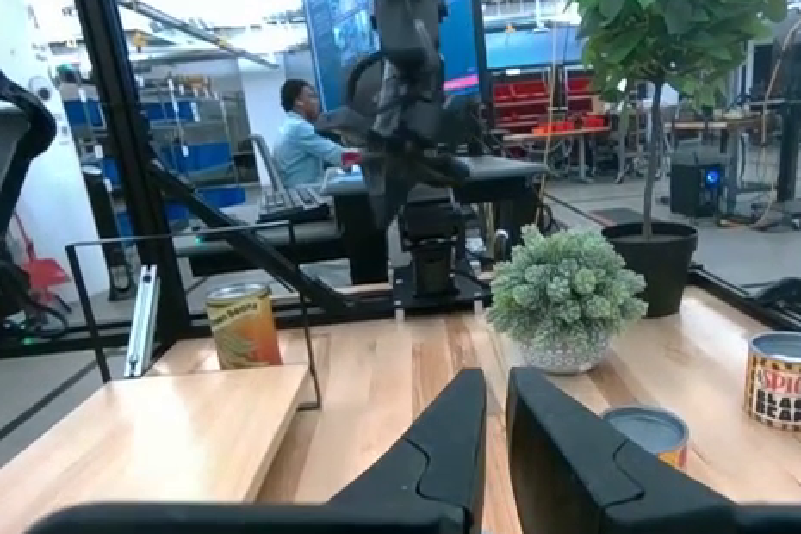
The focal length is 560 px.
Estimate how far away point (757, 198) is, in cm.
414.6
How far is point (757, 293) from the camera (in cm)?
65.9
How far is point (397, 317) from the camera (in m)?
0.758
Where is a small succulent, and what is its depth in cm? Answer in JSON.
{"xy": [565, 288], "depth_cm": 49.1}
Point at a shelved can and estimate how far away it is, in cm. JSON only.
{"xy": [650, 424], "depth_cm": 40.6}
